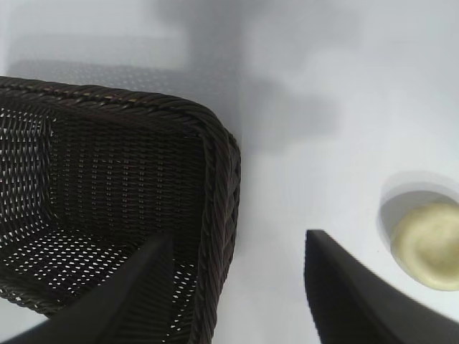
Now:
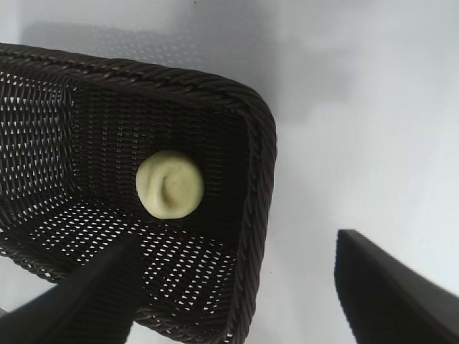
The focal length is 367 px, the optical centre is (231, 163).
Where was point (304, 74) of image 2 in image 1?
[265, 100]
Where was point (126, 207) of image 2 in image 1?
[100, 233]
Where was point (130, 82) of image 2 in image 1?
[100, 106]
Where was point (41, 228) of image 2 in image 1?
[15, 255]
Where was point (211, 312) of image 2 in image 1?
[178, 329]
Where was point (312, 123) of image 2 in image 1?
[274, 145]
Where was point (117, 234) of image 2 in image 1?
[90, 258]
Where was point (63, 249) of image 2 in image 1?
[36, 273]
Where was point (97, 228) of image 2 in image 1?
[71, 253]
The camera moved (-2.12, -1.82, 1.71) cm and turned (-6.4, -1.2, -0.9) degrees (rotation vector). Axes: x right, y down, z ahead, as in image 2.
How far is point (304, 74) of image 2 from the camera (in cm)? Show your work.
Match in image 1: (265, 100)
Lens distortion: small
Corrected for the turn = (265, 100) rotated by (6.4, 1.2, 0.9) degrees = (275, 57)
Disparity in x = 275 − 304 = -29 px
Pixels from centre = 275 − 231 = 44 px
Depth = (focal length × move right − pixels from centre × move ahead) ÷ disparity = (367 × (-2.12) − 44 × 1.71) ÷ (-29) = (-778.04 − 75.24) ÷ (-29) = -853.28 ÷ (-29) = 29.4 cm
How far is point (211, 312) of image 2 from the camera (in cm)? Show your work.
Match in image 1: (178, 329)
Lens distortion: small
Corrected for the turn = (178, 329) rotated by (6.4, 1.2, 0.9) degrees = (186, 281)
Disparity in y = 281 − 312 = -31 px
Pixels from centre = 281 − 163 = 118 px
Depth = (focal length × move down − pixels from centre × move ahead) ÷ disparity = (367 × (-1.82) − 118 × 1.71) ÷ (-31) = (-667.94 − 201.78) ÷ (-31) = -869.72 ÷ (-31) = 28.1 cm
